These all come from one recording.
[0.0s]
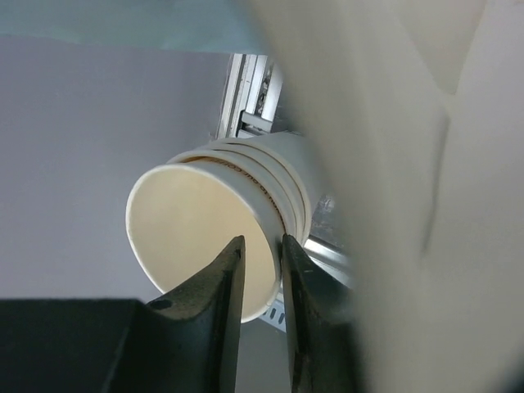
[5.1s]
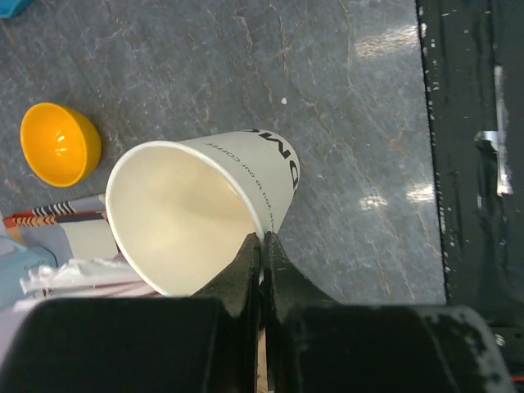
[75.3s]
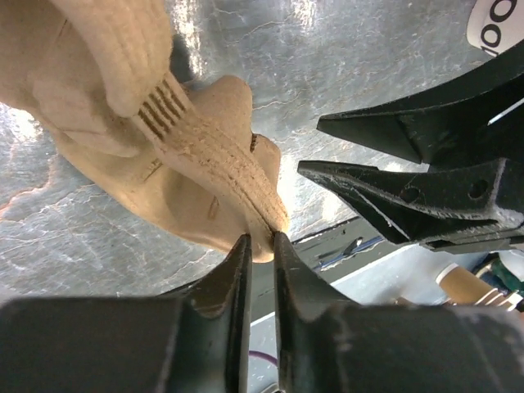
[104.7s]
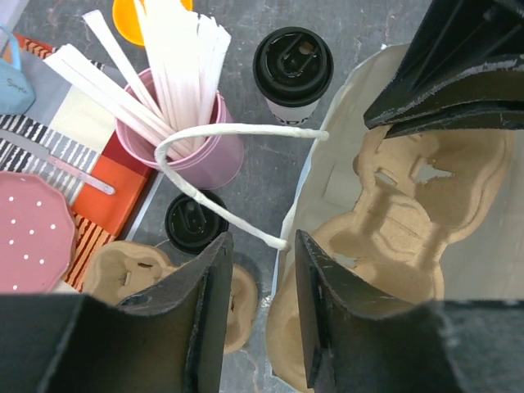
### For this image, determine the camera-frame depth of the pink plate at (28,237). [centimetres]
About 45.4 centimetres

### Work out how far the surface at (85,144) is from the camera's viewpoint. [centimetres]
About 47.5 centimetres

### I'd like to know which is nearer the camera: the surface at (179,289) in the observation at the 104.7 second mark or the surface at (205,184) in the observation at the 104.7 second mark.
The surface at (179,289) in the observation at the 104.7 second mark

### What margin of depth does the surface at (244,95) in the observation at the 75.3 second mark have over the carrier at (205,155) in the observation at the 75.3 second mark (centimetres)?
About 2.8 centimetres

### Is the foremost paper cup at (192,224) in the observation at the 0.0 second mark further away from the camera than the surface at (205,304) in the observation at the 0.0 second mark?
Yes

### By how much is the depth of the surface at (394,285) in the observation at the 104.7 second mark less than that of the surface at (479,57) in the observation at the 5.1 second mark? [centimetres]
10.3 centimetres

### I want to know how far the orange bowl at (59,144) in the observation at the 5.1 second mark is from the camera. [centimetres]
About 45.7 centimetres

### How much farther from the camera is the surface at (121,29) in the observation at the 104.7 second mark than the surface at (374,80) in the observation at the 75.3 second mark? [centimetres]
17.5 centimetres

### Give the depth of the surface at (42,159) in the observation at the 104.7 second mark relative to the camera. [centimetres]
About 47.6 centimetres

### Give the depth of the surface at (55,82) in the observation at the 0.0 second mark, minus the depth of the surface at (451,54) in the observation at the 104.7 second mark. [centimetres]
3.4 centimetres

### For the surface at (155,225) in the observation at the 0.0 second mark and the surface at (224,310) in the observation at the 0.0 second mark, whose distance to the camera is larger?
The surface at (155,225) in the observation at the 0.0 second mark

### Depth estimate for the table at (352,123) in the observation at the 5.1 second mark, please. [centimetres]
About 36.3 centimetres

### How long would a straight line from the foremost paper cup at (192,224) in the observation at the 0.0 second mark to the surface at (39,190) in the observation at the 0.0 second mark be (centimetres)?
About 9.5 centimetres

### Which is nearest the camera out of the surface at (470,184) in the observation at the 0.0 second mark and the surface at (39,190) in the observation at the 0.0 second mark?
The surface at (39,190) in the observation at the 0.0 second mark

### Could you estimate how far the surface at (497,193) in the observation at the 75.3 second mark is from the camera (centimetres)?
About 10.9 centimetres

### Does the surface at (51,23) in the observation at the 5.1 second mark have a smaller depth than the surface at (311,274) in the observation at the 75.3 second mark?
No

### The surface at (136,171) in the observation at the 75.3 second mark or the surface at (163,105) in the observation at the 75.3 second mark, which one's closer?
The surface at (163,105) in the observation at the 75.3 second mark

